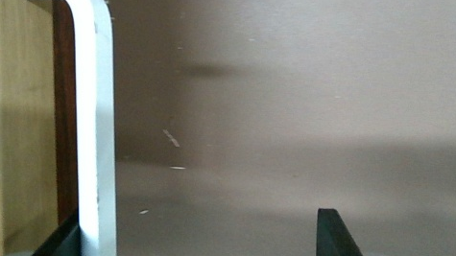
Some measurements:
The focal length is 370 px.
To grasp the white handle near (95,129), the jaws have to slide left.
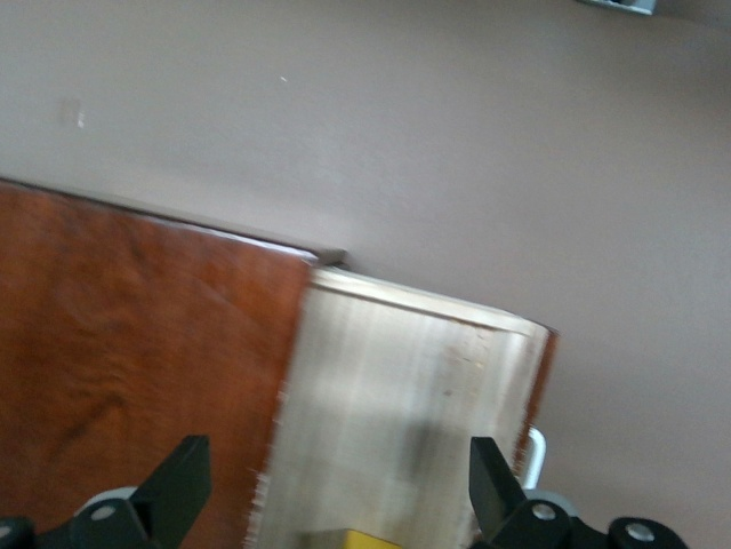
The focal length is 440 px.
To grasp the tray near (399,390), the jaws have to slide right.
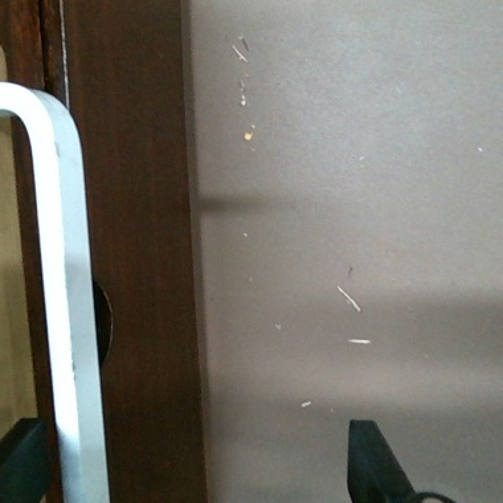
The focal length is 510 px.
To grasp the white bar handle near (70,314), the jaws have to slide left.
